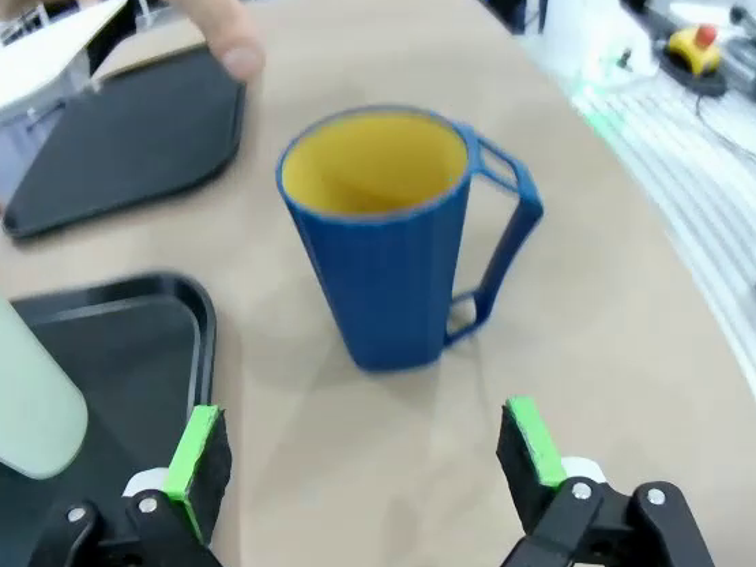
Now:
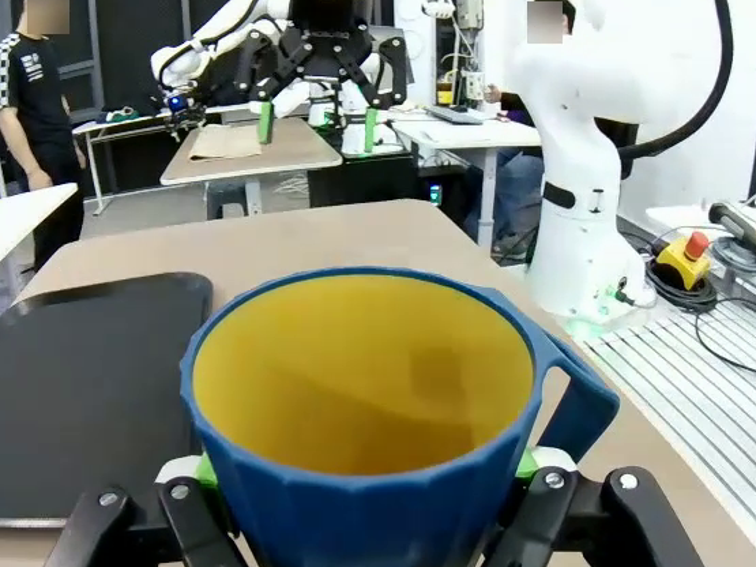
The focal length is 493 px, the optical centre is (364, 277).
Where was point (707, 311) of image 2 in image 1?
[713, 96]
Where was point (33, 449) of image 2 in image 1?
[111, 168]
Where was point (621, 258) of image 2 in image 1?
[626, 33]
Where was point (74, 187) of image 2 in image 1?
[122, 0]
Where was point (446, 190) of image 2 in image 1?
out of view
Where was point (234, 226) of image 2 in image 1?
[273, 3]
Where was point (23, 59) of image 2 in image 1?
out of view
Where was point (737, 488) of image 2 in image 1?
[707, 238]
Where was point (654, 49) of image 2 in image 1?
out of view
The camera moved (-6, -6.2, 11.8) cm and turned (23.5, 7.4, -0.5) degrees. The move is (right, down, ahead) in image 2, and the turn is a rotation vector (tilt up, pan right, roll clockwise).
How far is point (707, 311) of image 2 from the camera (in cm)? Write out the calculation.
In image 1: (713, 96)
Lens distortion: too large to triangulate
Depth ≈ 68.2 cm
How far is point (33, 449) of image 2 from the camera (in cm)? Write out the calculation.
In image 1: (111, 168)
Lens distortion: too large to triangulate
Depth ≈ 29.0 cm
